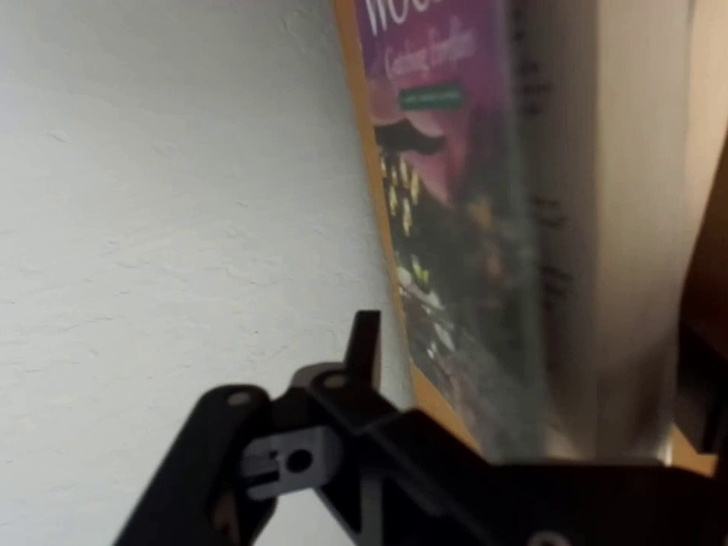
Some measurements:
Which is farther out, the wall near 145,227 or the point at 341,188? -> the point at 341,188
I want to know how far the point at 154,223 is from the camera. Answer in inches. -> 13 in
Using depth, how far is the point at 129,85 from the wall near 145,227? Answer in inches. -> 3 in
Give the depth of the point at 50,155 relative to the camera. Answer in inches. -> 12 in
